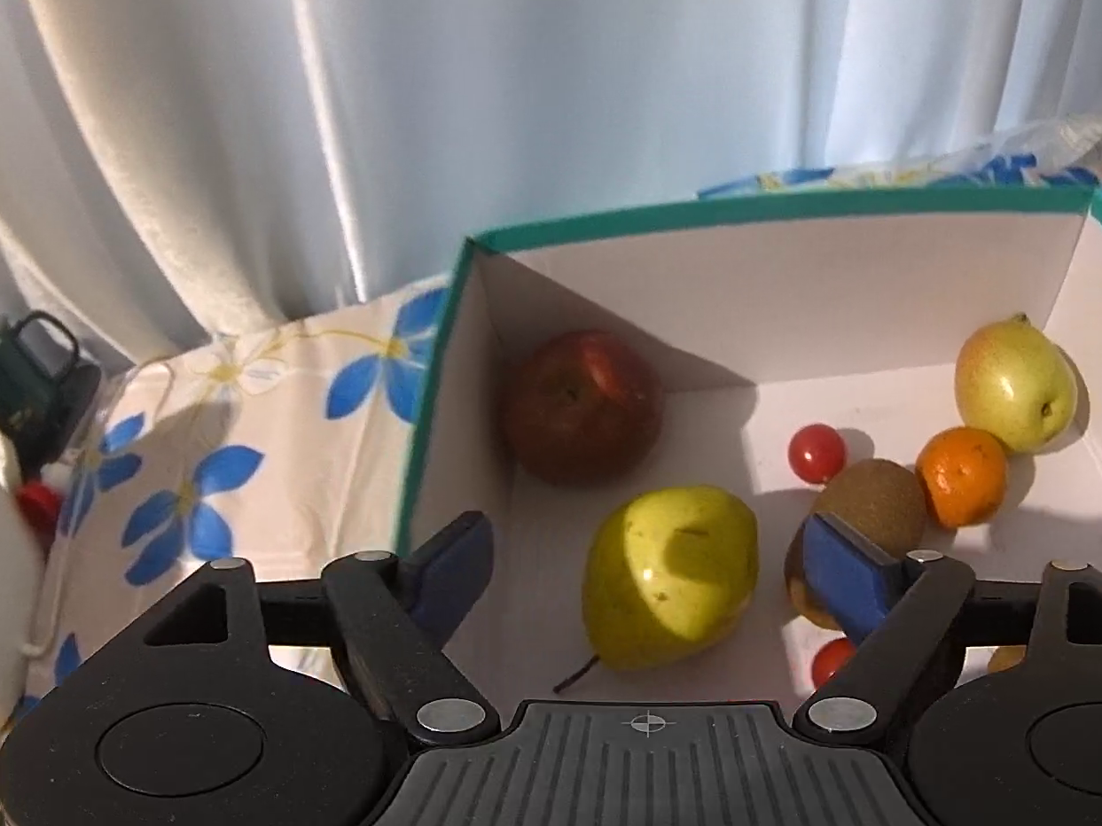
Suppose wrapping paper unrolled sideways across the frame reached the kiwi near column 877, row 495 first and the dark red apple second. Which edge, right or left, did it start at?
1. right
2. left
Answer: 1
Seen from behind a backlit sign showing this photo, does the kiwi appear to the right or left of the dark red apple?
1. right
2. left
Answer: 2
